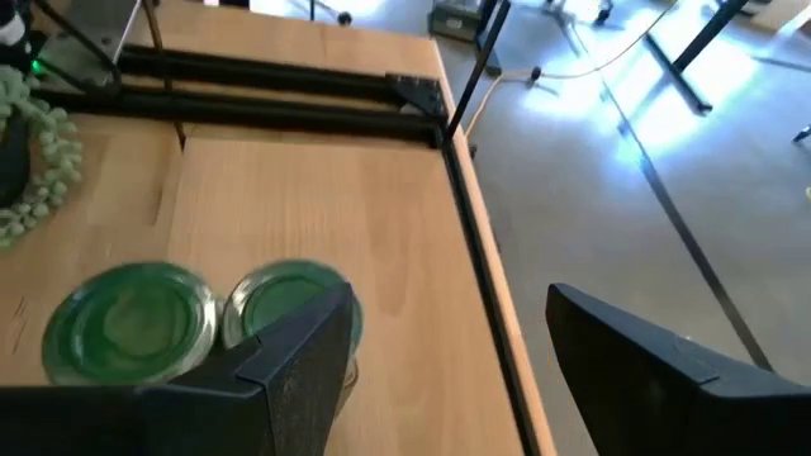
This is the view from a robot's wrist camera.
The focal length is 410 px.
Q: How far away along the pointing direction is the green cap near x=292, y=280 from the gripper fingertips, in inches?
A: 1.0 inches.
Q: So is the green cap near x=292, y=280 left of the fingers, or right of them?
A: Left.
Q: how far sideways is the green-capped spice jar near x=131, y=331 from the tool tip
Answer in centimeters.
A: Left 9.1 centimeters.
